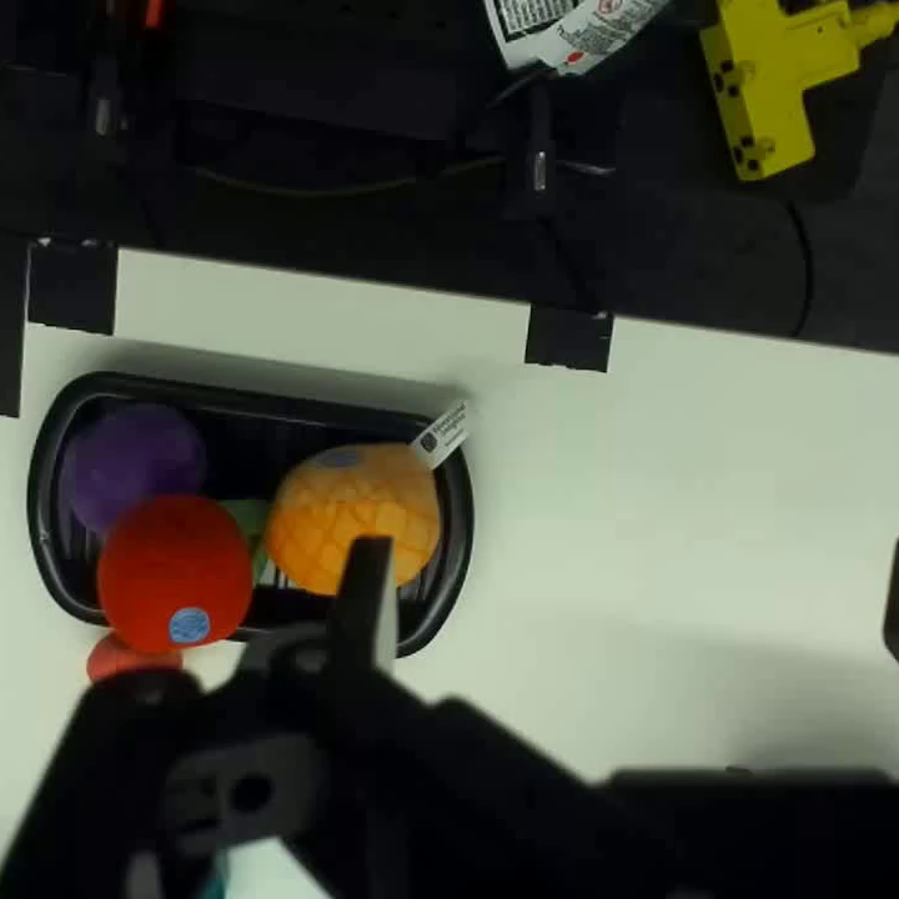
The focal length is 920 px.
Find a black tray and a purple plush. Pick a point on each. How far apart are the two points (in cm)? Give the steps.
Black tray: at (264, 432), depth ≈ 53.7 cm
Purple plush: at (136, 457), depth ≈ 49.1 cm
Offset in the image plane ≈ 6.0 cm
Depth offset = 53.7 − 49.1 = 4.6 cm
Distance = √(offset in the image plane² + depth offset²) = √(6.0² + 4.6²) = 7.6 cm
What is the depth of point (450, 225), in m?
1.299
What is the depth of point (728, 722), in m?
0.606
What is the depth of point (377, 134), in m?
0.515
